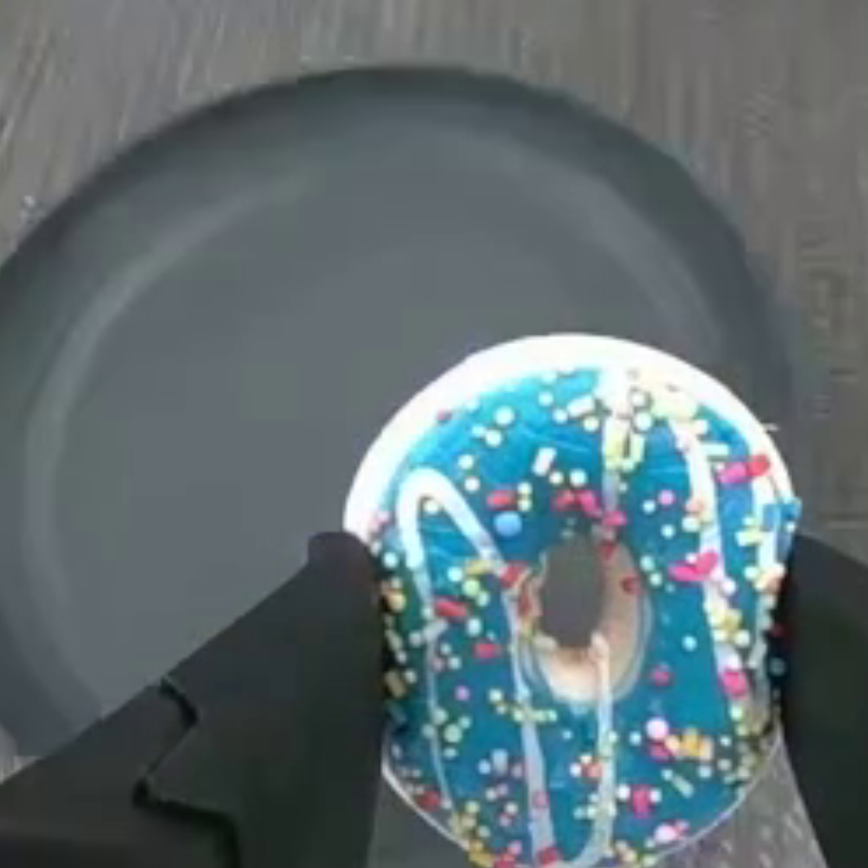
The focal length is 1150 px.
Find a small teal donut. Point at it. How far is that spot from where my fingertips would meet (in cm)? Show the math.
Where the fingertips would meet: at (580, 586), depth ≈ 10.9 cm
Small teal donut: at (579, 757), depth ≈ 10.0 cm
Ahead = object depth − fingertip depth = 10.0 − 10.9 = -0.9 cm
Right of the fingertips ≈ -0.1 cm
Down from the fingertips ≈ 1.4 cm
Straight-line distance = √(ahead² + right² + down²) = √((-0.9)² + (-0.1)² + 1.4²) = 1.7 cm
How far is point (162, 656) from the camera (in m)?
0.243
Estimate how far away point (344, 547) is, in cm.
10.5
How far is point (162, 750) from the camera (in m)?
0.067
